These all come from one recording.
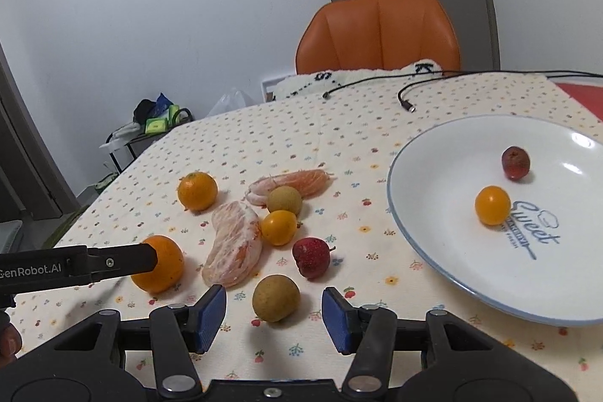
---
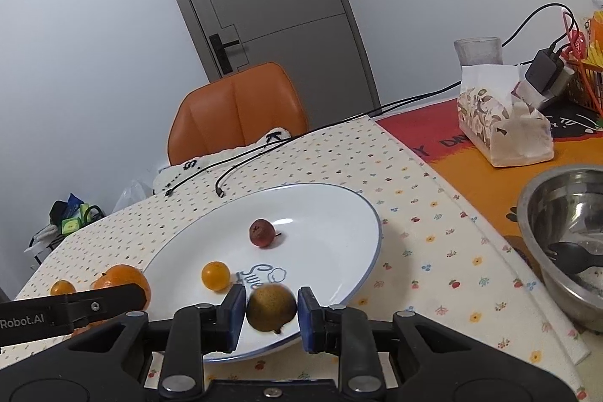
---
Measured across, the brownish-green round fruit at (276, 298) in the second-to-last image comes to 2.7cm.
